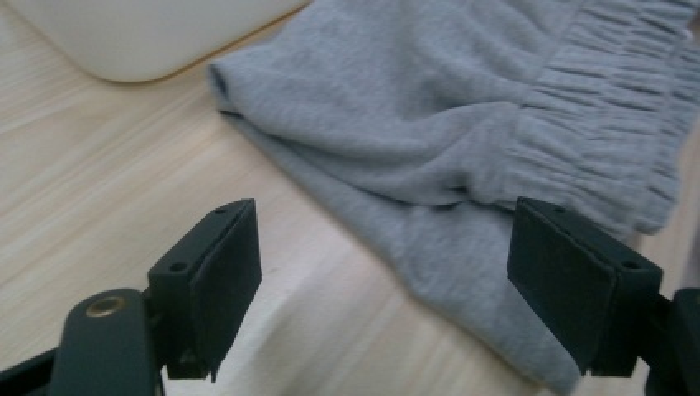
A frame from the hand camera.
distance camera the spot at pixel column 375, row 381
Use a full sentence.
From where the picture was taken, the spot at pixel column 375, row 381 is about 119 millimetres away.
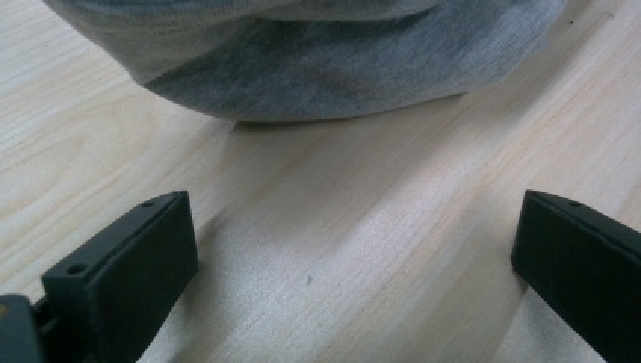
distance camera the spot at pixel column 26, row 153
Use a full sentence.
From where the picture was taken, the spot at pixel column 26, row 153 is about 115 millimetres away.
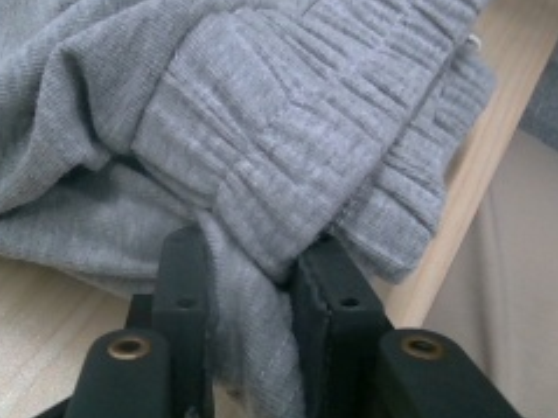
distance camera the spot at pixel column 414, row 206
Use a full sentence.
From where the picture was taken, the spot at pixel column 414, row 206 is about 105 millimetres away.
